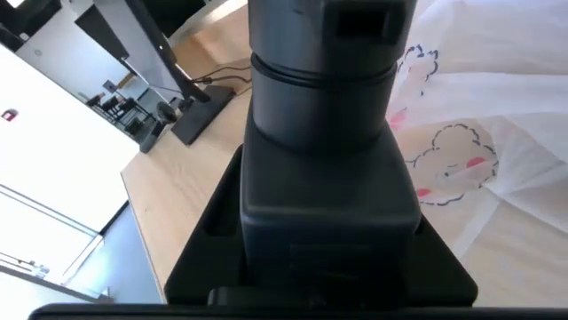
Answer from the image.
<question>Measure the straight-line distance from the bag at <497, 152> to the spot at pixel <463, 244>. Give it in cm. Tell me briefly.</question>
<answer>Close to 7.2 centimeters.</answer>
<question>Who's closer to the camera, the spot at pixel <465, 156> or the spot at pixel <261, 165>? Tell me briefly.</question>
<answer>The spot at pixel <261, 165>, it seems.</answer>
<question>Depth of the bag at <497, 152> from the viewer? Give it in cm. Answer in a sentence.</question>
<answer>The depth is 20.8 centimeters.</answer>
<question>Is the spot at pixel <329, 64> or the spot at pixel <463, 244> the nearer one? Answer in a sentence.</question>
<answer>The spot at pixel <329, 64> is closest.</answer>
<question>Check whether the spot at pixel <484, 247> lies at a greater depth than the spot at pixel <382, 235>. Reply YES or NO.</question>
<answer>YES</answer>
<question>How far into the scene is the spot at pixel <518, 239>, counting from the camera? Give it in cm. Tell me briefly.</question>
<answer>Looks like 17.9 centimeters.</answer>
